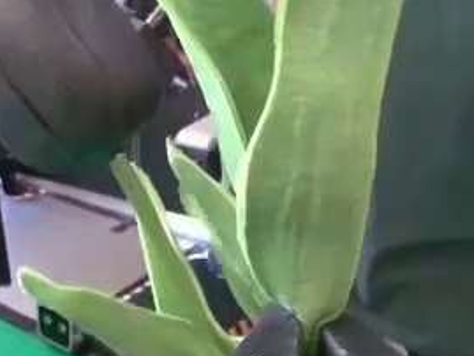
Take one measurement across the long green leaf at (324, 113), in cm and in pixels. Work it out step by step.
Physical size ≈ 1.9 cm
Endpoints: (268, 104), (377, 123)
Size in the image = √((377 - 268)² + (123 - 104)²) = 111 px
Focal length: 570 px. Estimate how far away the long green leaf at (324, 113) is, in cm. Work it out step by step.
Distance from the camera = focal length · physical size / size in the image = 570 · 1.9 / 111 = 9.8 cm
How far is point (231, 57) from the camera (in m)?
0.102
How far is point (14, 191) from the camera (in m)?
3.160
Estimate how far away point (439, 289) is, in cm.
65.5
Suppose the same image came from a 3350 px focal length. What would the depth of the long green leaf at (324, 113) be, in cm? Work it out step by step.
Distance from the camera = focal length · physical size / size in the image = 3350 · 1.9 / 111 = 57.3 cm
